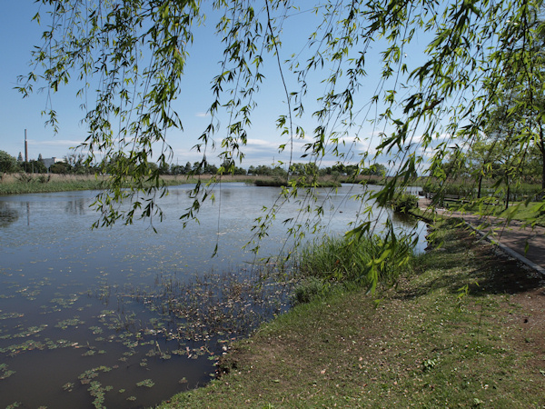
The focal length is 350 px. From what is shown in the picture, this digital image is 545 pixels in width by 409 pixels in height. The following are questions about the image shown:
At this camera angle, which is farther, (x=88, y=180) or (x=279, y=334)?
(x=88, y=180)

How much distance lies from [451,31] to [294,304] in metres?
6.68

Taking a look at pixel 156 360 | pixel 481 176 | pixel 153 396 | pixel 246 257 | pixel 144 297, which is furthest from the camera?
pixel 246 257

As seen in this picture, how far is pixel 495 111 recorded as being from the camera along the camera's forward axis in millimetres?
3564

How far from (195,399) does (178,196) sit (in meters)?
36.3

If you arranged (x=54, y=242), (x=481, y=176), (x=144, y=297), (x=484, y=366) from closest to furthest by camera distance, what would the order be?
1. (x=481, y=176)
2. (x=484, y=366)
3. (x=144, y=297)
4. (x=54, y=242)

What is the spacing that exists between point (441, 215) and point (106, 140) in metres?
3.50

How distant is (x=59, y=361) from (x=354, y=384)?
15.6 ft

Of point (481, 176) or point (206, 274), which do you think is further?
point (206, 274)

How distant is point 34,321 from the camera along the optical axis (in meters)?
7.09

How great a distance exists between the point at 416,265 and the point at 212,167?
26.7 feet

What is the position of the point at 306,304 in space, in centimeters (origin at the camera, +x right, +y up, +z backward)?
(71, -210, -728)

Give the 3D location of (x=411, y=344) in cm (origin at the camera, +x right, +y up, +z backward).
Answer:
(203, -204, -508)

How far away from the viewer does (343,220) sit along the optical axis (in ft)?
67.4

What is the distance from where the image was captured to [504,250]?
29.4 ft

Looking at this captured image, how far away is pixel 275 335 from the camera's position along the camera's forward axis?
605cm

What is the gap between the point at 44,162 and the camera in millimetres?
68625

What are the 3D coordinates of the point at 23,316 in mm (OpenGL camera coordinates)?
(-5224, -2350, -7273)

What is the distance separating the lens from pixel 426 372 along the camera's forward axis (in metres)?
4.24

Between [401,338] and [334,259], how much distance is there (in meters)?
4.08

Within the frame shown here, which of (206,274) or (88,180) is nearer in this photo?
(206,274)

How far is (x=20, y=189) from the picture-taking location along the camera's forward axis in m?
38.0

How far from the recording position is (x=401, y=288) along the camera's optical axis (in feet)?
25.5
